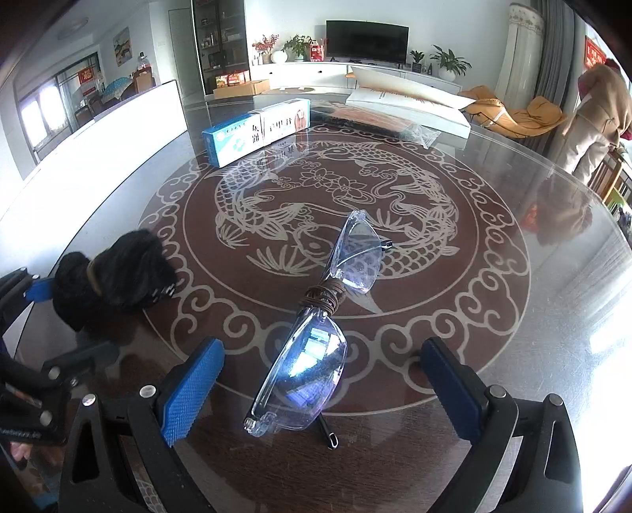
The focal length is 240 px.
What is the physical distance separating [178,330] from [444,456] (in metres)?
0.178

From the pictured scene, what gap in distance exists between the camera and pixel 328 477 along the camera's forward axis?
8.9 cm

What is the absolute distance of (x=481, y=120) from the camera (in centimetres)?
134.5

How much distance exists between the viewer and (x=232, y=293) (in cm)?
15.5

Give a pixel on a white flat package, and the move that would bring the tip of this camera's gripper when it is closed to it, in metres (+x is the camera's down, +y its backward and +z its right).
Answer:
(410, 107), offset (-0.324, -0.207, 0.158)

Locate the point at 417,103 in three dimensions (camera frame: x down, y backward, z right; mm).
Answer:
(-321, -358, 187)

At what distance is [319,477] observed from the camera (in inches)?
3.53

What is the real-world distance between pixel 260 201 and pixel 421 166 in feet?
0.619

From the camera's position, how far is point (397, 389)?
11.7cm

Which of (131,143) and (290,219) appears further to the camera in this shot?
(131,143)

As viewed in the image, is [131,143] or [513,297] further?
[131,143]

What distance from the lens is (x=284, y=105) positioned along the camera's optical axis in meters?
0.264

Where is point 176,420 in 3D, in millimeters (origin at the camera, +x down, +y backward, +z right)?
(51, -60, -49)

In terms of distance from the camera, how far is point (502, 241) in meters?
0.183

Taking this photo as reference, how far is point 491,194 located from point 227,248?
0.960 ft

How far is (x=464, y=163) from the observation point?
0.889ft

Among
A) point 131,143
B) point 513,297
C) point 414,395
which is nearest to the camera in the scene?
point 414,395

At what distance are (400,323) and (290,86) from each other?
310.4 centimetres
